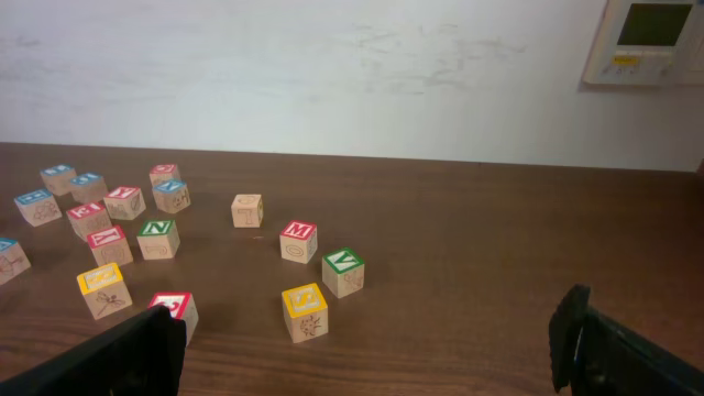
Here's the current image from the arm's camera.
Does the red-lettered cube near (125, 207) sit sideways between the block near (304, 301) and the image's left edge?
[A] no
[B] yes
B
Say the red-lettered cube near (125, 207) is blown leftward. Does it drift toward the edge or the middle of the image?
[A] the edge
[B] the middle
A
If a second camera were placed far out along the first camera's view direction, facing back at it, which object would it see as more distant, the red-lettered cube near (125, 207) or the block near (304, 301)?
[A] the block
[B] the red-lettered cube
A
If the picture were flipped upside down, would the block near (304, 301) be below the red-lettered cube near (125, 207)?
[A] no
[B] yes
A
